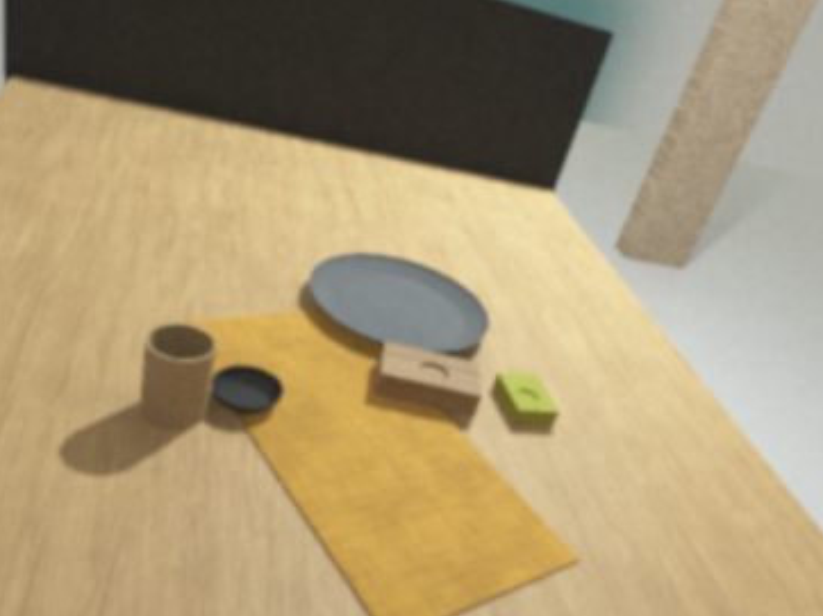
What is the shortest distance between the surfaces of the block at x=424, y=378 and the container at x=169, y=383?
7 in

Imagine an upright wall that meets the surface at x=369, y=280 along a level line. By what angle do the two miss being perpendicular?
3°

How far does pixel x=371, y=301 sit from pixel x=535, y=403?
10 in

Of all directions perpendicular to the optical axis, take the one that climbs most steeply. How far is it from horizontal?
62°

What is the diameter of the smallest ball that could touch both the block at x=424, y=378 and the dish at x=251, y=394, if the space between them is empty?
4 in

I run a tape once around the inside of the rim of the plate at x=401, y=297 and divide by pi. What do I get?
9 in

